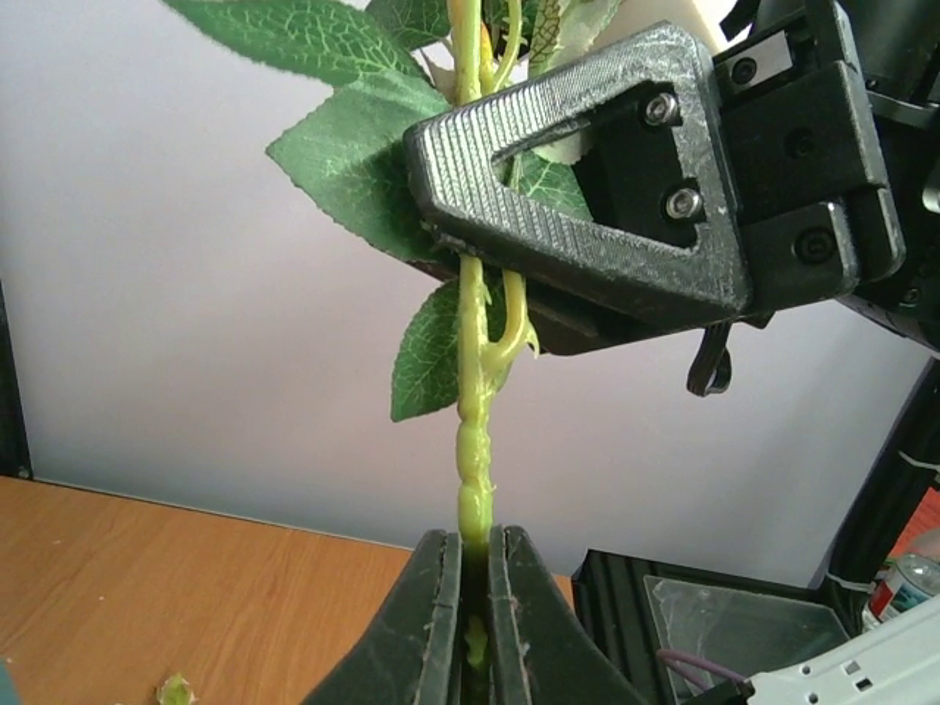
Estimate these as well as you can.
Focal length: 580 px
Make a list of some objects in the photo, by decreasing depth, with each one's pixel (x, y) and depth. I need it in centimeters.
1. small green plant piece: [337, 43], 10.1 cm
2. small green plant piece: [347, 154], 9.3 cm

